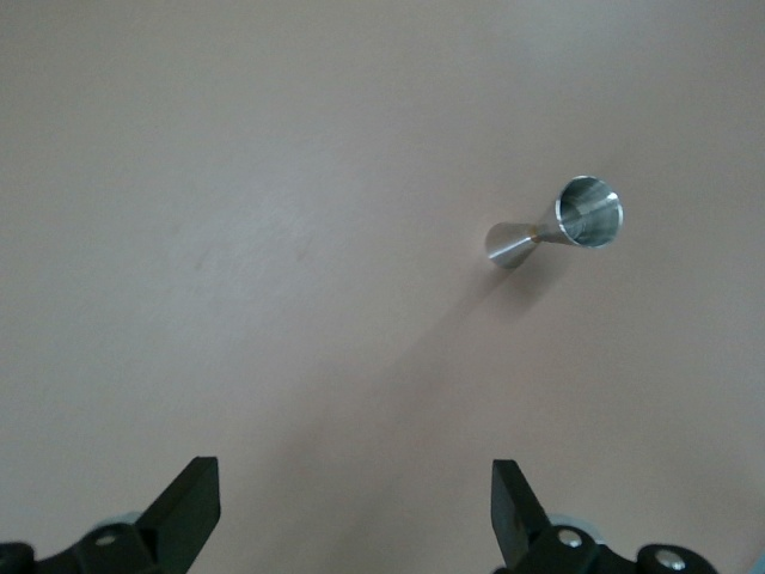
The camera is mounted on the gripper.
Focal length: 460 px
Ignoring left-right and up-down, how far ahead of the fingers along the approach axis is the polished steel conical jigger?
1: 9 cm 2: 33 cm 3: 17 cm
3
need to line up on the polished steel conical jigger, how much each way
1: right by 15 cm, then up by 10 cm 2: left by 15 cm, then up by 10 cm 3: right by 15 cm, then down by 10 cm 4: left by 15 cm, then down by 10 cm
1
